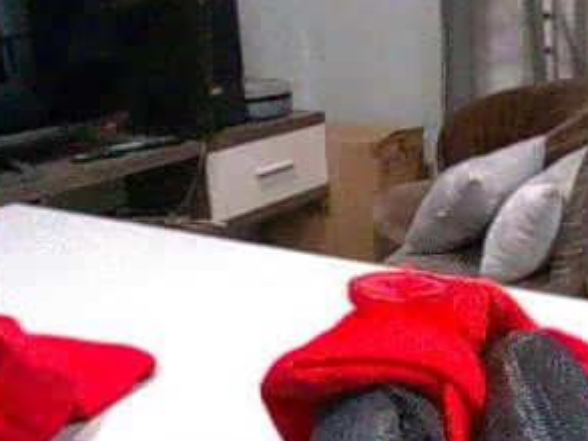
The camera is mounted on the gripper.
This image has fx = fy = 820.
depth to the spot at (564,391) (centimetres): 7.2
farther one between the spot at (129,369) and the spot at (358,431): spot at (129,369)
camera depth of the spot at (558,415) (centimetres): 6.9
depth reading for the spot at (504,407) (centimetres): 7.2
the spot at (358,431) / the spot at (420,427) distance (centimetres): 0.6
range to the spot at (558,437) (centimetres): 6.6
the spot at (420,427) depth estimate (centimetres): 6.8
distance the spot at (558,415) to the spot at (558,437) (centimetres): 0.3
